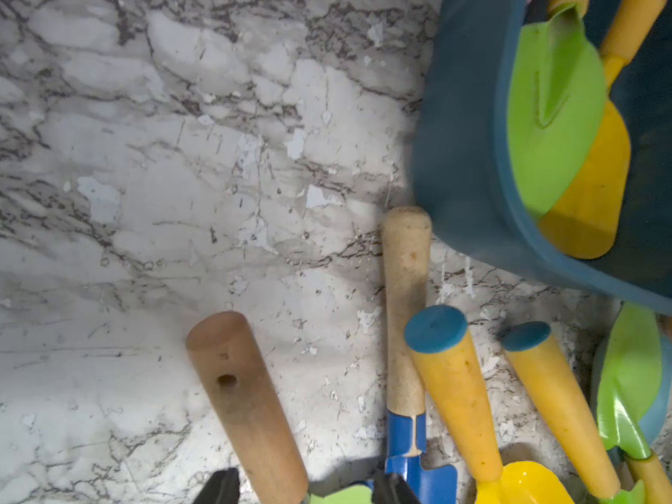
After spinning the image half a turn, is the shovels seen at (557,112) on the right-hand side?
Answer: no
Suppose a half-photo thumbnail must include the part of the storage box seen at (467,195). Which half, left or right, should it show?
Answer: right
